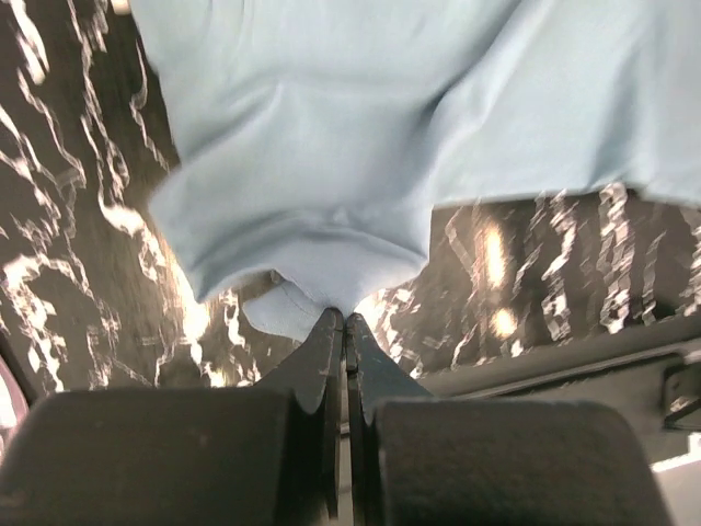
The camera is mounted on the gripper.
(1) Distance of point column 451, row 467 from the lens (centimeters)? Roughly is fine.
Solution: 3
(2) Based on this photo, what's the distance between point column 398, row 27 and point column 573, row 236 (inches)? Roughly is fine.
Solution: 9
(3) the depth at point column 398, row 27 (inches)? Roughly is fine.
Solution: 12
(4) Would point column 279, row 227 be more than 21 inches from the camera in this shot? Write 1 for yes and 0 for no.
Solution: 0
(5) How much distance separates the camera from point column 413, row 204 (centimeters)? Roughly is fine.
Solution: 32
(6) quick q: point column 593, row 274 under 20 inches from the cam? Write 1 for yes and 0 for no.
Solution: 1
